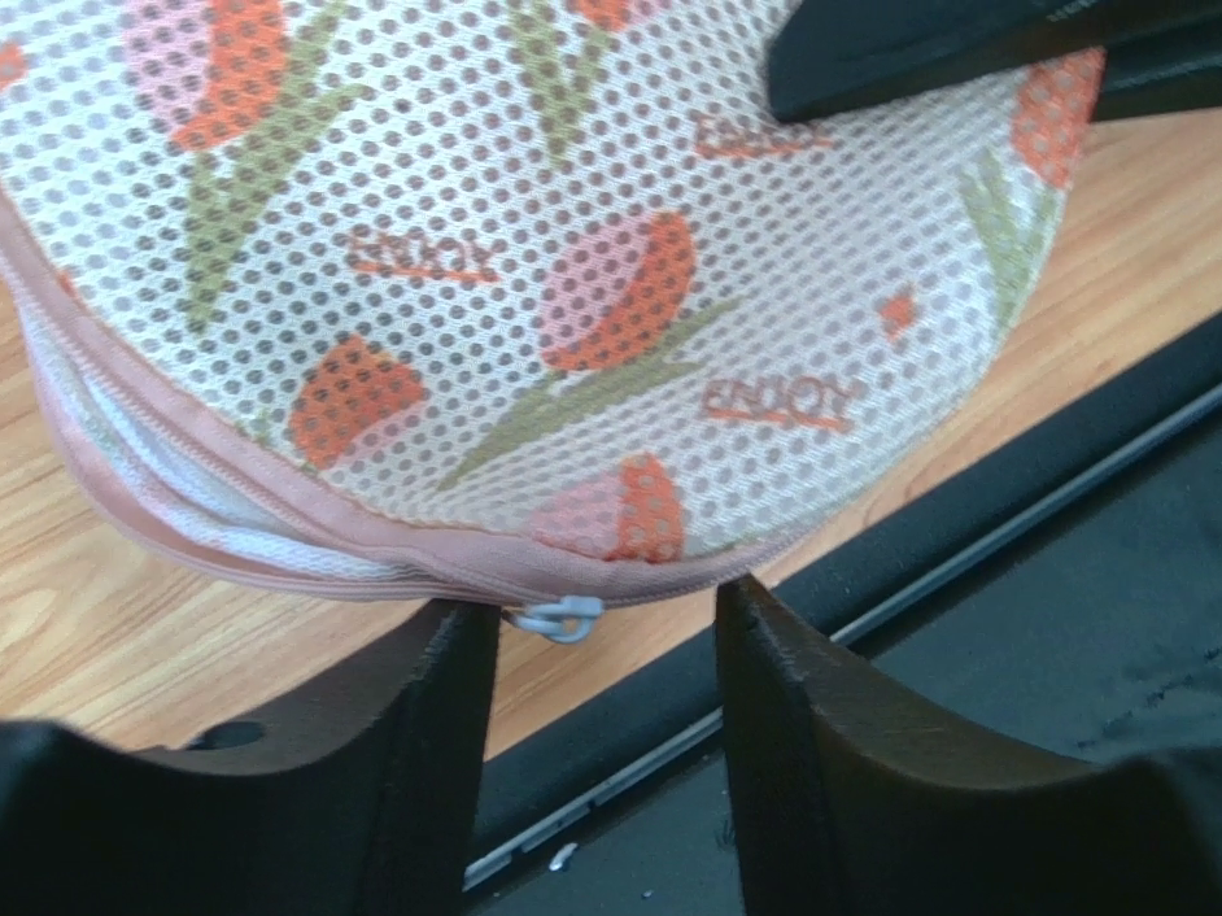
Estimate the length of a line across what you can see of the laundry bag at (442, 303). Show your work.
Physical size ≈ 14.9 cm
Endpoints: (16, 303), (1022, 303)
Size in the image = 1022 - 16 = 1006 px
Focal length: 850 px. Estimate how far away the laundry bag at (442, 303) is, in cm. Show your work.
Distance = focal length · physical size / size in the image = 850 · 14.9 / 1006 = 12.6 cm
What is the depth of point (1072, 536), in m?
0.208
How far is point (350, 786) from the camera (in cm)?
6.7
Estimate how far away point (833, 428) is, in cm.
12.2
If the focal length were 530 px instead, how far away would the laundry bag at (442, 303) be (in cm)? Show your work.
Distance = focal length · physical size / size in the image = 530 · 14.9 / 1006 = 7.8 cm
